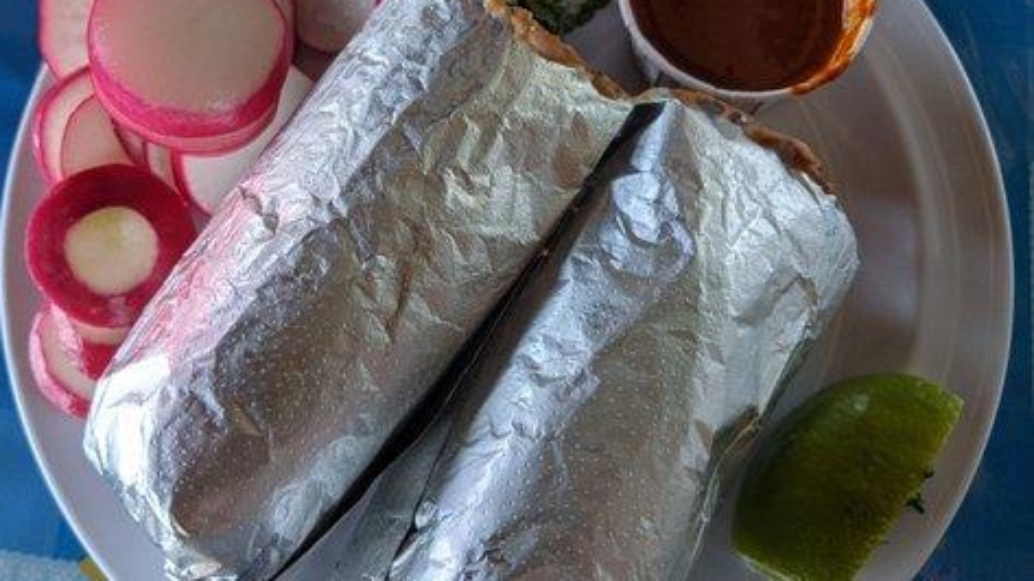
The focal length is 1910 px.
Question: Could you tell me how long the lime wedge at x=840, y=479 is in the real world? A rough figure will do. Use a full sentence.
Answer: Along its longest axis, the lime wedge at x=840, y=479 measures 57 millimeters.

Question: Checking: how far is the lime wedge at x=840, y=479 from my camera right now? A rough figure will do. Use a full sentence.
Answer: The estimated depth of the lime wedge at x=840, y=479 from the camera is 432 millimeters.

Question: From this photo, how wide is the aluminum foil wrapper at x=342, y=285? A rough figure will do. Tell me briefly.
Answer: The aluminum foil wrapper at x=342, y=285 measures 59 millimeters across.

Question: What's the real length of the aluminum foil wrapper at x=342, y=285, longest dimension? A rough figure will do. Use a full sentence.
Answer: From one end to the other, the aluminum foil wrapper at x=342, y=285 is roughly 137 millimeters.

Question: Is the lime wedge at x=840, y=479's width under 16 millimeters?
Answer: nope

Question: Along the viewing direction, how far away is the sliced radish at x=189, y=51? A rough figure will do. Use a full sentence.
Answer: In camera coordinates, the sliced radish at x=189, y=51 has a depth of 443 millimeters.

